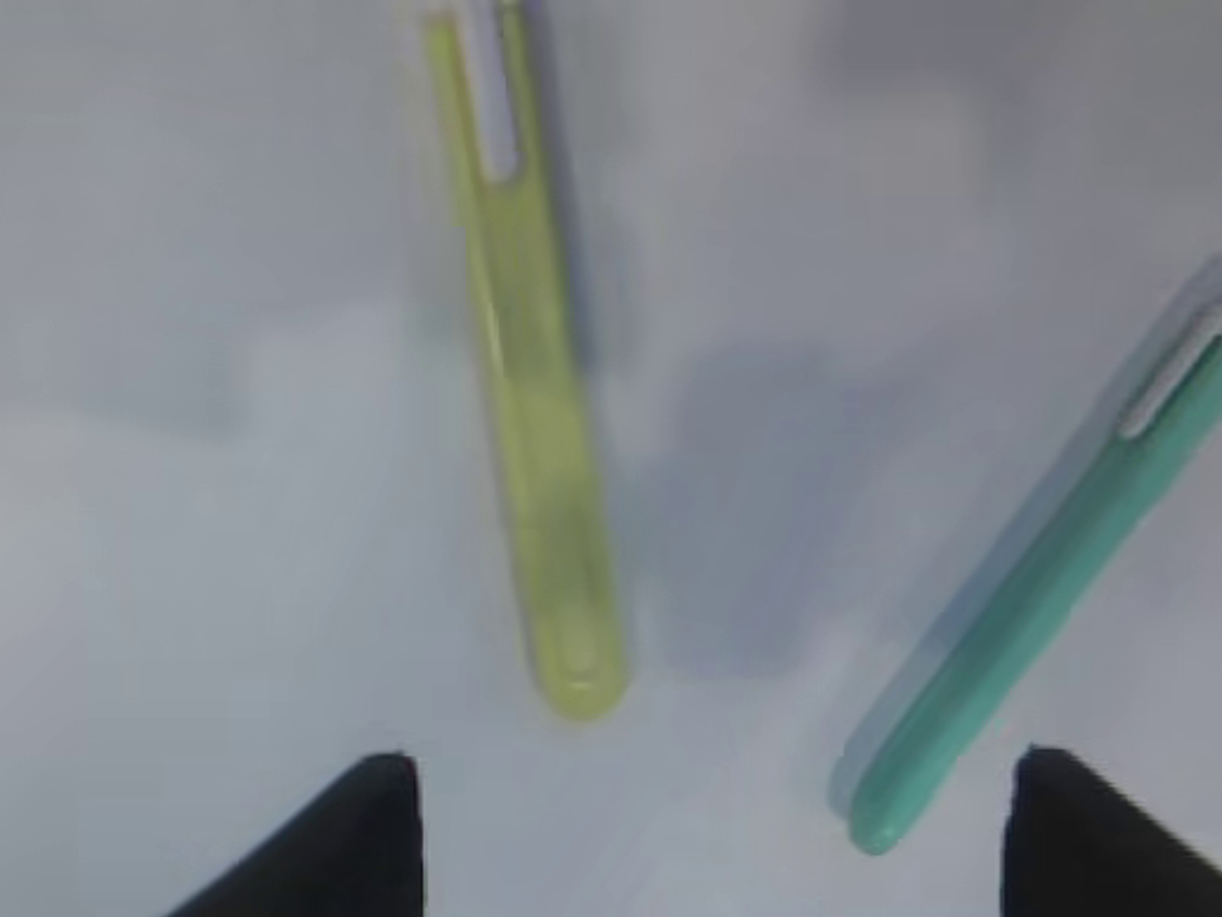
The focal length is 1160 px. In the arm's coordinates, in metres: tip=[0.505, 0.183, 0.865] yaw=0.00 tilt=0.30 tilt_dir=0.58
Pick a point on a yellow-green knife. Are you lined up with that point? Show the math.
Yellow-green knife: pixel (528, 402)
Where the gripper would land: (584, 612)
Offset right in the picture ~ -0.009 m
Offset up in the picture ~ 0.037 m
Picture right, in the arm's axes = (cos(yaw), sin(yaw)) = (cos(0.00), sin(0.00)) = (1.000, 0.000)
Picture up, in the arm's axes = (-sin(yaw), cos(yaw)) = (0.000, 1.000)
Move = offset right * picture right + offset up * picture up = -0.009 * (1.000, 0.000) + 0.037 * (0.000, 1.000) = (-0.009, 0.037) m
New position = tip + move = (0.505, 0.183) + (-0.009, 0.037) = (0.496, 0.220) m
Length of the move = sqrt((-0.009)**2 + 0.037**2) = 0.038 m
Lined up (within 0.02 m)? 0.038 >= 0.02, so no
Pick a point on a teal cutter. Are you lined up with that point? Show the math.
Teal cutter: pixel (1050, 592)
Where the gripper would land: (584, 612)
Offset right in the picture ~ 0.088 m
Offset up in the picture ~ 0.001 m
Picture right, in the arm's axes = (cos(yaw), sin(yaw)) = (cos(0.00), sin(0.00)) = (1.000, 0.000)
Picture up, in the arm's axes = (-sin(yaw), cos(yaw)) = (0.000, 1.000)
Move = offset right * picture right + offset up * picture up = 0.088 * (1.000, 0.000) + 0.001 * (0.000, 1.000) = (0.088, 0.001) m
New position = tip + move = (0.505, 0.183) + (0.088, 0.001) = (0.593, 0.184) m
Length of the move = sqrt(0.088**2 + 0.001**2) = 0.088 m
Lined up (within 0.02 m)? 0.088 >= 0.02, so no
